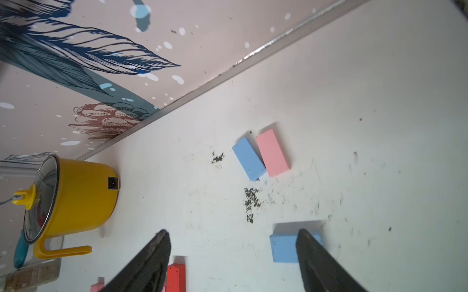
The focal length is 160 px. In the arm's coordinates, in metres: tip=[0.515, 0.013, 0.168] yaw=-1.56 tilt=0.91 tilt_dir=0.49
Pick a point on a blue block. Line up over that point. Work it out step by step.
Blue block: at (252, 164)
Spot straight below the gripper: (291, 217)
Error right in the picture: about -0.045 m
Error up in the picture: about 0.067 m
Picture right, in the arm's axes = (cos(yaw), sin(yaw)) = (cos(-1.56), sin(-1.56)) = (0.011, -1.000)
Picture up, in the arm's axes = (-sin(yaw), cos(yaw)) = (1.000, 0.011)
Move = error right * picture right + error up * picture up = -0.045 * (0.011, -1.000) + 0.067 * (1.000, 0.011) = (0.067, 0.046) m
Target = tip + move = (0.515, 0.013) + (0.067, 0.046) = (0.582, 0.059) m
Distance to move = sqrt(0.067^2 + 0.046^2) = 0.081 m
Lined up already (within 0.02 m)? 0.081 >= 0.02, so no
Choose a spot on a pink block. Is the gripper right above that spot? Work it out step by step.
Pink block: at (273, 158)
Spot straight below the gripper: (291, 217)
Error right in the picture: about -0.012 m
Error up in the picture: about 0.072 m
Picture right, in the arm's axes = (cos(yaw), sin(yaw)) = (cos(-1.56), sin(-1.56)) = (0.011, -1.000)
Picture up, in the arm's axes = (-sin(yaw), cos(yaw)) = (1.000, 0.011)
Move = error right * picture right + error up * picture up = -0.012 * (0.011, -1.000) + 0.072 * (1.000, 0.011) = (0.072, 0.013) m
Target = tip + move = (0.515, 0.013) + (0.072, 0.013) = (0.587, 0.026) m
Distance to move = sqrt(0.072^2 + 0.013^2) = 0.073 m
Lined up (within 0.02 m)? 0.073 >= 0.02, so no
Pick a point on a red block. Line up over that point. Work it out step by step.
Red block: at (176, 270)
Spot straight below the gripper: (291, 217)
Error right in the picture: about -0.189 m
Error up in the picture: about -0.084 m
Picture right, in the arm's axes = (cos(yaw), sin(yaw)) = (cos(-1.56), sin(-1.56)) = (0.011, -1.000)
Picture up, in the arm's axes = (-sin(yaw), cos(yaw)) = (1.000, 0.011)
Move = error right * picture right + error up * picture up = -0.189 * (0.011, -1.000) + (-0.084) * (1.000, 0.011) = (-0.086, 0.188) m
Target = tip + move = (0.515, 0.013) + (-0.086, 0.188) = (0.429, 0.201) m
Distance to move = sqrt((-0.086)^2 + 0.188^2) = 0.207 m
Lined up already (within 0.02 m)? 0.207 >= 0.02, so no
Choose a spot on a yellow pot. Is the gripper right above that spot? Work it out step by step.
Yellow pot: at (69, 200)
Spot straight below the gripper: (291, 217)
Error right in the picture: about -0.414 m
Error up in the picture: about 0.017 m
Picture right, in the arm's axes = (cos(yaw), sin(yaw)) = (cos(-1.56), sin(-1.56)) = (0.011, -1.000)
Picture up, in the arm's axes = (-sin(yaw), cos(yaw)) = (1.000, 0.011)
Move = error right * picture right + error up * picture up = -0.414 * (0.011, -1.000) + 0.017 * (1.000, 0.011) = (0.012, 0.414) m
Target = tip + move = (0.515, 0.013) + (0.012, 0.414) = (0.527, 0.427) m
Distance to move = sqrt(0.012^2 + 0.414^2) = 0.414 m
Lined up (within 0.02 m)? 0.414 >= 0.02, so no
